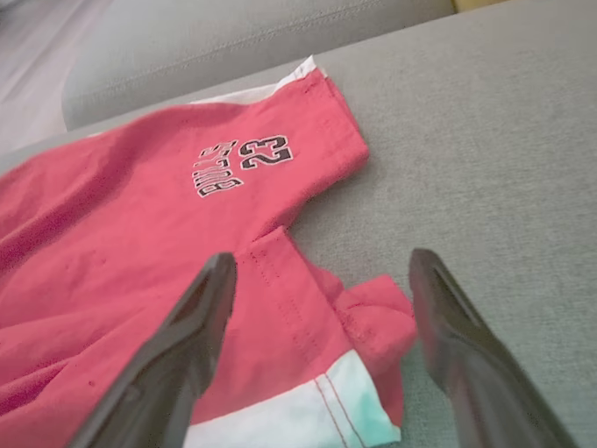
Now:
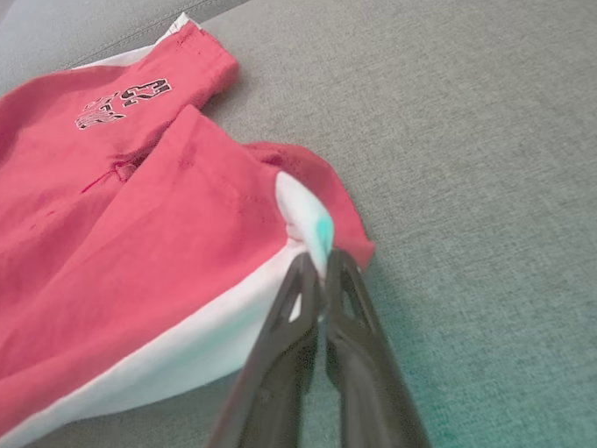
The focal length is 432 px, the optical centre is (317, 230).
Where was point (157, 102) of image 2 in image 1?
[276, 173]
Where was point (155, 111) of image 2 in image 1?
[274, 187]
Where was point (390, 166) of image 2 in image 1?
[537, 332]
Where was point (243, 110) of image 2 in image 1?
[369, 203]
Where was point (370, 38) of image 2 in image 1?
[521, 144]
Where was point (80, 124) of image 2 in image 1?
[197, 183]
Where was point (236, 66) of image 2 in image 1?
[364, 149]
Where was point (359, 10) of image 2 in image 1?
[510, 100]
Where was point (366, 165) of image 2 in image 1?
[508, 322]
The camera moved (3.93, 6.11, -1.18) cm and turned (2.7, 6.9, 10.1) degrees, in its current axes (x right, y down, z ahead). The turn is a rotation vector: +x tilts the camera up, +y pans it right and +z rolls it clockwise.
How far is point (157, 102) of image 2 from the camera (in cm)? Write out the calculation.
Same point in image 1: (276, 173)
Lens distortion: small
With the camera's turn undone = (276, 173) rotated by (-2.7, -6.9, -10.1) degrees = (215, 205)
Disparity in y = 205 - 102 = 103 px
Pixels from centre = 205 - 230 = -25 px
Depth = (focal length · move down - pixels from centre · move ahead) / disparity = (432 · 6.11 - (-25) · (-1.18)) / 103 = (2639.52 - 29.5) / 103 = 2610.02 / 103 = 25.3 cm
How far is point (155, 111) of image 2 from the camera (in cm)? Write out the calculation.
Same point in image 1: (274, 187)
Lens distortion: small
With the camera's turn undone = (274, 187) rotated by (-2.7, -6.9, -10.1) degrees = (216, 220)
Disparity in y = 220 - 111 = 109 px
Pixels from centre = 220 - 230 = -10 px
Depth = (focal length · move down - pixels from centre · move ahead) / disparity = (432 · 6.11 - (-10) · (-1.18)) / 109 = (2639.52 - 11.8) / 109 = 2627.72 / 109 = 24.1 cm
